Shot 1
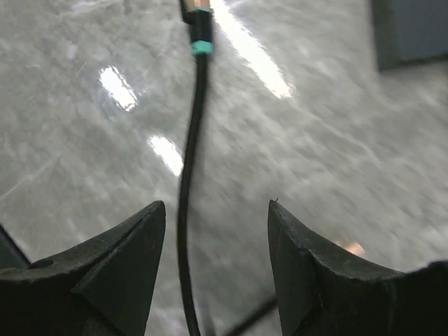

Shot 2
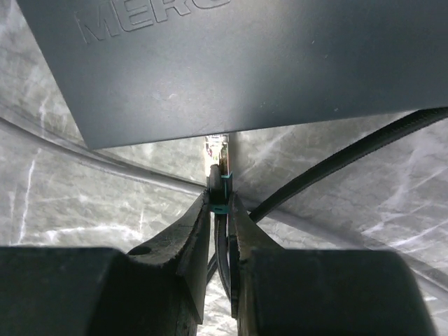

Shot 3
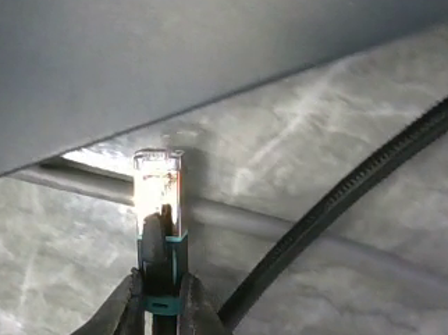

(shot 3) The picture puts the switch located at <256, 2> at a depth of 4.4 inches.
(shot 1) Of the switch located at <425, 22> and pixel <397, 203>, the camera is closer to the switch located at <425, 22>.
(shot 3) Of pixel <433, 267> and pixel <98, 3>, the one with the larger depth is pixel <433, 267>.
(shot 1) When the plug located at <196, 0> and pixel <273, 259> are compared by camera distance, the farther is the plug located at <196, 0>.
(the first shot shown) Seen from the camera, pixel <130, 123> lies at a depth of 7.0 inches.
